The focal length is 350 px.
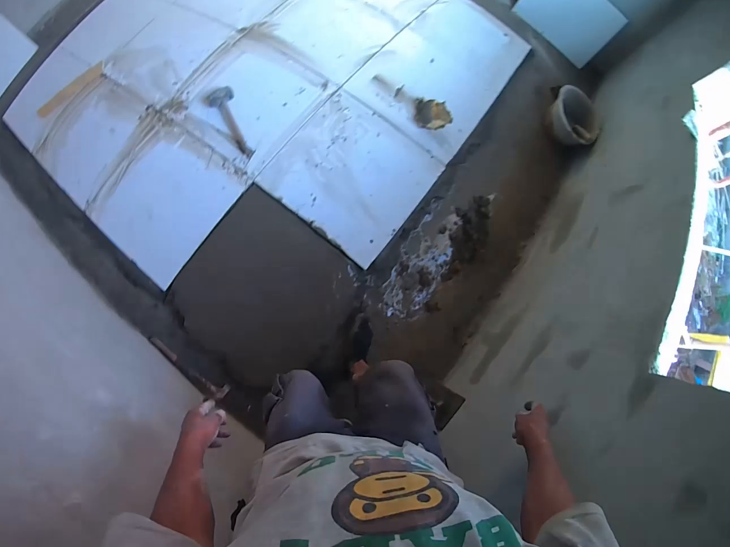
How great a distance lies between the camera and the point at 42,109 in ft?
3.33

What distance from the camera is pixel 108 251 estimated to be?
1.07m

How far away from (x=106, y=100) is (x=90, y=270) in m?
0.76

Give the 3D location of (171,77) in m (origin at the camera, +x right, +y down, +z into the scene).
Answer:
(-0.754, -0.837, 1.115)

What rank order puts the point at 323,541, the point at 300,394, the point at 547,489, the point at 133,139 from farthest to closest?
1. the point at 133,139
2. the point at 300,394
3. the point at 547,489
4. the point at 323,541

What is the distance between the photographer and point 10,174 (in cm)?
94.8

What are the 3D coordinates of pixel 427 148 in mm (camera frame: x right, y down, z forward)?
(254, -474, 1266)

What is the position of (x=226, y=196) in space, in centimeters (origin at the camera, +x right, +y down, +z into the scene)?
(-47.2, -27.1, 112.1)

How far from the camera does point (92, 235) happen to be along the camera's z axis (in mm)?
1056

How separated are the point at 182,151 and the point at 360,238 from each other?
72.9 centimetres

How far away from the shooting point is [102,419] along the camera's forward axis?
0.51 meters

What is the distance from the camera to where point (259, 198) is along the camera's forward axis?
1.15m

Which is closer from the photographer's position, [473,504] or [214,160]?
[473,504]

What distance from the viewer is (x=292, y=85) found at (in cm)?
119.9

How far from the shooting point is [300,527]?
0.730ft

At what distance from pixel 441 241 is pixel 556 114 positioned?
844mm

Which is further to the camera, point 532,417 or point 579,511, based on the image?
point 532,417

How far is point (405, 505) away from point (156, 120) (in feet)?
4.71

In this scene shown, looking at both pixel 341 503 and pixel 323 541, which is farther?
pixel 341 503

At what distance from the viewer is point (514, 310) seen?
1132mm

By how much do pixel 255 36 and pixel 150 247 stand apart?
999 millimetres

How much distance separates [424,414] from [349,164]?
888mm

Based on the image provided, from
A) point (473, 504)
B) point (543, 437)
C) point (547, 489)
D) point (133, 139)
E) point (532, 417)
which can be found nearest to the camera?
point (473, 504)
